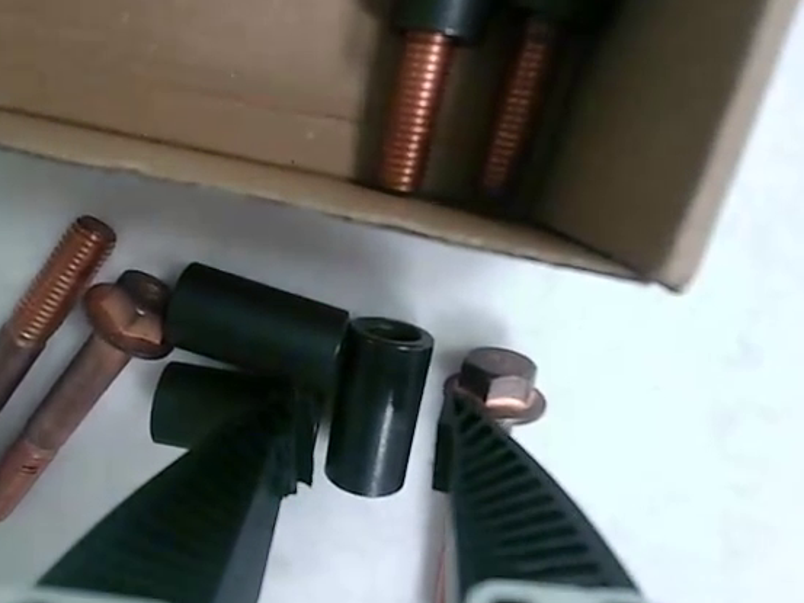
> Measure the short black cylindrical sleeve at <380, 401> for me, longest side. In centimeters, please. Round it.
I'd guess 4cm.
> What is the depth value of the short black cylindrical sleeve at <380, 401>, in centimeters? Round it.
13cm from the camera.
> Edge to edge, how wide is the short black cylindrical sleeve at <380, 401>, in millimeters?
17mm wide.
